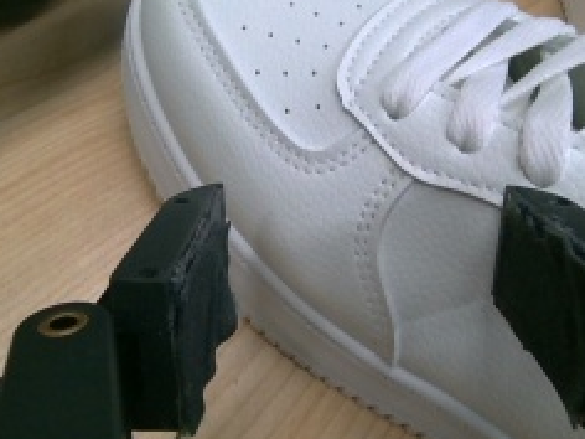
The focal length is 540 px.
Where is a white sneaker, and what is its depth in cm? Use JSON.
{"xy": [323, 93], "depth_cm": 12.4}
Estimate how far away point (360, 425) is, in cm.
15.0
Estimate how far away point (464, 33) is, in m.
0.11
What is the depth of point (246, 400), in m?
0.15
